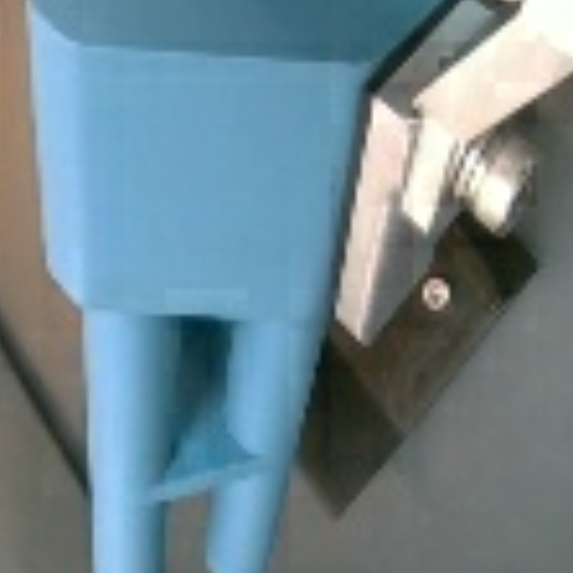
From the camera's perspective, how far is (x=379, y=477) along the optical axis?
1.203 feet

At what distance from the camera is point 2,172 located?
44.2 cm

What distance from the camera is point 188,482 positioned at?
17.7 centimetres

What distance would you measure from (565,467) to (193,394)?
204mm

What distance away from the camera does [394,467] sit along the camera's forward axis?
1.193 feet

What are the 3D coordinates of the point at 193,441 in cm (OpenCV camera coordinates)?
(-2.1, 2.6, 17.8)

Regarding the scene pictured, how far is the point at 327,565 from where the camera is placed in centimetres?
38.1

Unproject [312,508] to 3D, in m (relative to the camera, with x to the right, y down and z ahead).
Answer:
(0.011, 0.078, 0.382)

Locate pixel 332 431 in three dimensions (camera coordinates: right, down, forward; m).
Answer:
(0.019, 0.046, 0.347)

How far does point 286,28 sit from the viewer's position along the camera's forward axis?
114mm

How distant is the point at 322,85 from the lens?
4.48 inches

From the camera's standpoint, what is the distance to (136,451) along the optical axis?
167 millimetres

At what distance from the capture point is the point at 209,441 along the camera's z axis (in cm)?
17.9
